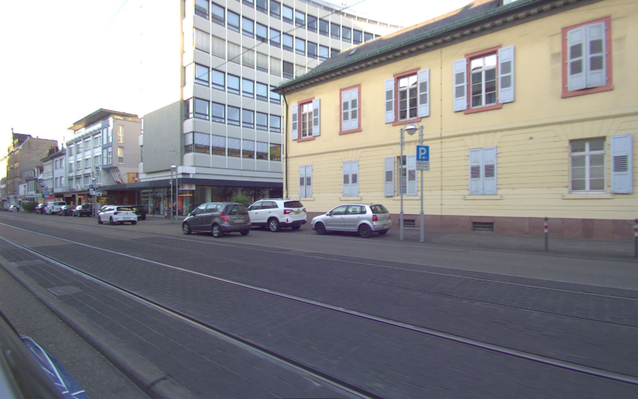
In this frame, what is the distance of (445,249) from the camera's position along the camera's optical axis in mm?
10697

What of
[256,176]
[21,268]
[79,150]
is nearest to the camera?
[21,268]

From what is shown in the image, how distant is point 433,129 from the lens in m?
15.9

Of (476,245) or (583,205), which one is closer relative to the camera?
(476,245)

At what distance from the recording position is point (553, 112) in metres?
12.9

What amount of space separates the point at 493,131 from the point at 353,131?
7248mm

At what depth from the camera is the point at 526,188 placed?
1344cm

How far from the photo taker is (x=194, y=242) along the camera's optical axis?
39.7 feet

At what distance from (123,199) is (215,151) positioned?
23.5m

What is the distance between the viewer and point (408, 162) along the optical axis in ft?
67.7

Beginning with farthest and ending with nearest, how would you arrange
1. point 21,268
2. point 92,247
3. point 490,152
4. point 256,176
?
point 256,176, point 490,152, point 92,247, point 21,268

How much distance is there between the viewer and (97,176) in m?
46.7

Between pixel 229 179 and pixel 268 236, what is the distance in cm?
1993

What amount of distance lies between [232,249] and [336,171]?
1076 centimetres

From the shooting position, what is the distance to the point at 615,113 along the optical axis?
1166cm

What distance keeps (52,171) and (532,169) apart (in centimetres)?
8070

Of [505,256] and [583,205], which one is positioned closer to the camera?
[505,256]

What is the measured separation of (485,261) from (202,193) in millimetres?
35304

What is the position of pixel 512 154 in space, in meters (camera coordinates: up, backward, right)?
(1.76, -13.76, 8.22)

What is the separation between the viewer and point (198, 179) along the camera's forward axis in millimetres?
31726

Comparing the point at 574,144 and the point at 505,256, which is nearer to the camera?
the point at 505,256

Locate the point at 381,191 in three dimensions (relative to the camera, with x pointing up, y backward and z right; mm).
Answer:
(348, -17788, 3619)

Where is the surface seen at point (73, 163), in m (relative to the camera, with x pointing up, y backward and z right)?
(5.79, -55.81, -40.51)
